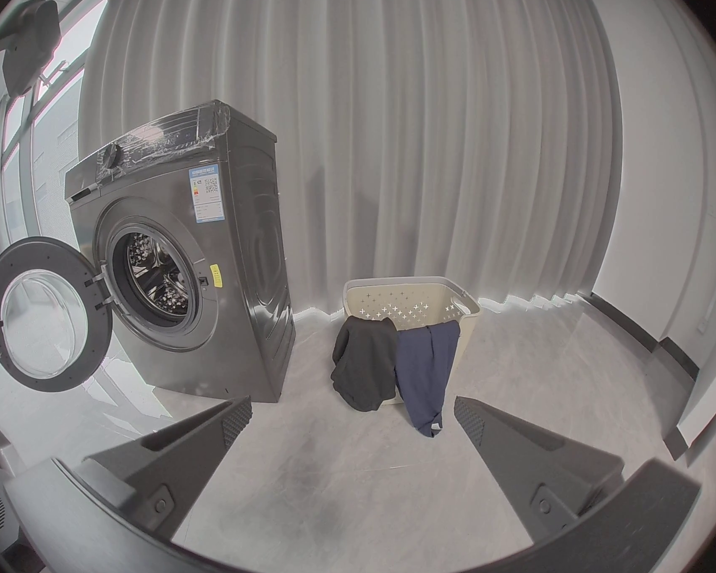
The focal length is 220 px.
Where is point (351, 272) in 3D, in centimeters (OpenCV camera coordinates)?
(-3.1, -7.3, 112.9)

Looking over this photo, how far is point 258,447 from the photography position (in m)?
0.509

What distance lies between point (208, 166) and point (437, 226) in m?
0.937

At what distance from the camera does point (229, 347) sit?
0.515 m

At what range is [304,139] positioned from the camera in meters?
0.799

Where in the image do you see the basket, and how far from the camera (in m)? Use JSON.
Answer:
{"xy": [410, 300], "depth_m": 0.773}

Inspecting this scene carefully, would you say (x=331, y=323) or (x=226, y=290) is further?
(x=331, y=323)

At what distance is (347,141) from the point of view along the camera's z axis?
0.823 meters

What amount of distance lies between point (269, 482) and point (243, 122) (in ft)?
2.934

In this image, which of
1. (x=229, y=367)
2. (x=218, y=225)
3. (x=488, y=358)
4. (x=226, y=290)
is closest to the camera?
(x=218, y=225)

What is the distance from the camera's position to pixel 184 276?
421mm

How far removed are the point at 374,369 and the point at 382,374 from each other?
2.7 centimetres

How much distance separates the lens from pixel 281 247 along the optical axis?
2.511 ft

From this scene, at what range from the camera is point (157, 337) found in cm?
50.0

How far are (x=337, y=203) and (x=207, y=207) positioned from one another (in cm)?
62.4

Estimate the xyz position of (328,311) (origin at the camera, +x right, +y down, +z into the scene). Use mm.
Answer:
(-152, 133, 1125)

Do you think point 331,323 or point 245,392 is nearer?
point 245,392

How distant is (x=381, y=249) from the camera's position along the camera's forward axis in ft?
3.247
